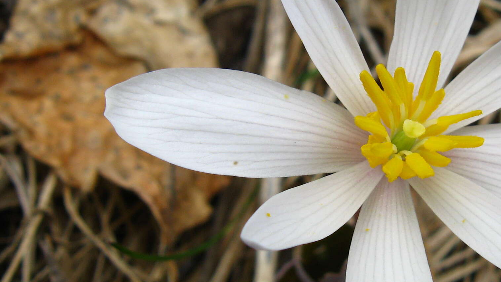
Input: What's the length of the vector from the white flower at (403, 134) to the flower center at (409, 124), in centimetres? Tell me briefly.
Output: Roughly 0.2 cm in a straight line.
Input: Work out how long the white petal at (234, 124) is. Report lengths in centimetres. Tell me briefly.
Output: It comes to about 2.1 cm.
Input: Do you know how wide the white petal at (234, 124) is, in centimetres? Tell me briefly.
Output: Close to 0.8 cm.
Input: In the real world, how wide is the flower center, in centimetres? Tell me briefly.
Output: Probably around 1.1 cm.
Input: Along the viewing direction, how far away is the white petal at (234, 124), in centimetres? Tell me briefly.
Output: The white petal at (234, 124) sits about 5.8 cm away.
